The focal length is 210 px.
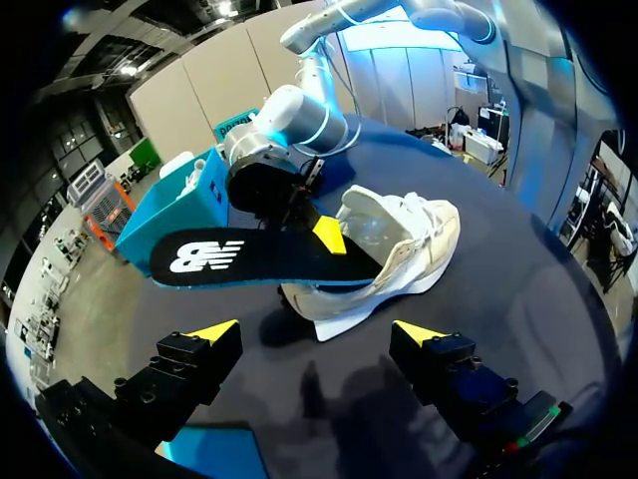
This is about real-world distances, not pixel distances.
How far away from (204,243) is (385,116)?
99.54 inches

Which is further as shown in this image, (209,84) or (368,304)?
(209,84)

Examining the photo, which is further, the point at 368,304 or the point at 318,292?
the point at 368,304

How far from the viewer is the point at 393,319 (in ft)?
0.819

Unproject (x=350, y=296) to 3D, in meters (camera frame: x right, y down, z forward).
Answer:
(0.034, 0.053, 0.208)

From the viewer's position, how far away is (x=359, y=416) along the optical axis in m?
0.177

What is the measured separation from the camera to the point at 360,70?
5.201 ft

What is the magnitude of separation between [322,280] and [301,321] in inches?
5.60

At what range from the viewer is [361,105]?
74.11 inches

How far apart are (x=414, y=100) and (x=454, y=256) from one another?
8.507 feet

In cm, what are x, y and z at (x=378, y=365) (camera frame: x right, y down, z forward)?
(7.3, 14.4, 21.5)

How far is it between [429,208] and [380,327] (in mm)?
170

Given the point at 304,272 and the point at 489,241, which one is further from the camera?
the point at 489,241

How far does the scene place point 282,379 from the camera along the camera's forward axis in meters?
0.229

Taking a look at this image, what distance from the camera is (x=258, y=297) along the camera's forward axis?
32.8 centimetres

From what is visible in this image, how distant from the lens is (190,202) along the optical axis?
382mm

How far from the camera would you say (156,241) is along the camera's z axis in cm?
40.2

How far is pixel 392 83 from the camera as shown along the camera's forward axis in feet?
5.666

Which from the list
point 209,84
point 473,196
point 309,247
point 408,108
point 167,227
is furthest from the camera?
point 408,108

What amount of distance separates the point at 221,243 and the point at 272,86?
2307mm

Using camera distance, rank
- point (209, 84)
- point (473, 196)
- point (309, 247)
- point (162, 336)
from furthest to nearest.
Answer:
point (209, 84)
point (473, 196)
point (162, 336)
point (309, 247)

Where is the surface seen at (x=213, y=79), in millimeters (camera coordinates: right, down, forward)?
(-1094, -1751, 1516)

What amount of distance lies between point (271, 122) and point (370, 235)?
27.4cm
